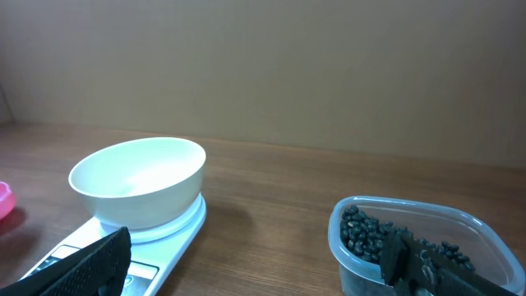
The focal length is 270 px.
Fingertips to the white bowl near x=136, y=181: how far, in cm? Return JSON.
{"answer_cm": 36.1}
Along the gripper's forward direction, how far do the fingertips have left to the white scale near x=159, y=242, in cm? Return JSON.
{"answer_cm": 17.3}
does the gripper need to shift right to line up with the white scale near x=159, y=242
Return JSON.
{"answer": false}
